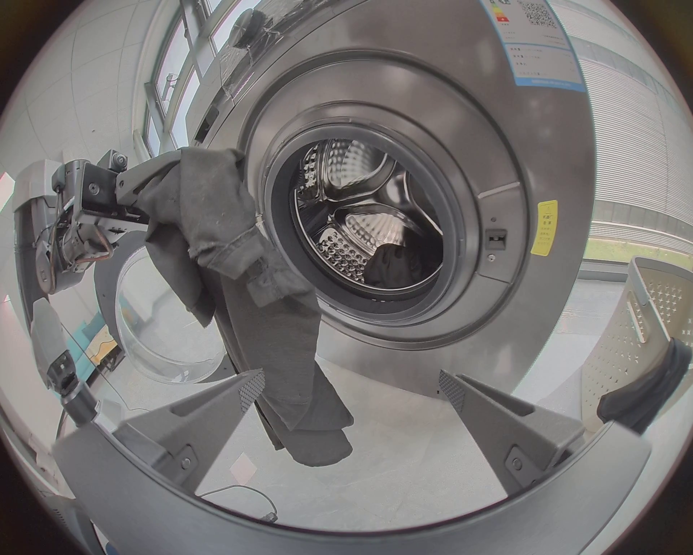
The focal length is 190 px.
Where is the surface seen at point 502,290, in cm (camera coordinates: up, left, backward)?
(-1.6, -18.0, -17.8)

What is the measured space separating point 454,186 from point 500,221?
57mm

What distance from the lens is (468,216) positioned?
0.530ft

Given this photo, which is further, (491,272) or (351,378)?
(351,378)

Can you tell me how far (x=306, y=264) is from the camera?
1.311ft

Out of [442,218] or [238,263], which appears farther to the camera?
[442,218]

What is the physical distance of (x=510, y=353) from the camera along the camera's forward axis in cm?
21.6

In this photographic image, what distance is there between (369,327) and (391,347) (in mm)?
61

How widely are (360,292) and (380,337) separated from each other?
0.11 metres

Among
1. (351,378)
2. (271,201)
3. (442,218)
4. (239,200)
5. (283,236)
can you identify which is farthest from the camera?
(351,378)

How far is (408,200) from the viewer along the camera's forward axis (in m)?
0.45

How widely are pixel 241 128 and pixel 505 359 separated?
1.779ft

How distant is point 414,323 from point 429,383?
0.702 feet

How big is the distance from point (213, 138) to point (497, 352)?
603 millimetres

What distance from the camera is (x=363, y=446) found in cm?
39.0

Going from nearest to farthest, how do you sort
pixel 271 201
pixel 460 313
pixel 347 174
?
pixel 460 313
pixel 271 201
pixel 347 174

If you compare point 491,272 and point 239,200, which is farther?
point 491,272

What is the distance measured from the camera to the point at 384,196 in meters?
0.47

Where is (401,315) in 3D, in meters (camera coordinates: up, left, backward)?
(-0.065, -0.090, -0.302)

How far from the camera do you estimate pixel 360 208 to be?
55.3 centimetres

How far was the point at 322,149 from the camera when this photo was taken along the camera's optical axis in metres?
0.47

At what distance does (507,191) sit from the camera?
0.410 feet

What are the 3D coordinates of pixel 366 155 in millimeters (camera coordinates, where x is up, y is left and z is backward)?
(317, -51, -438)
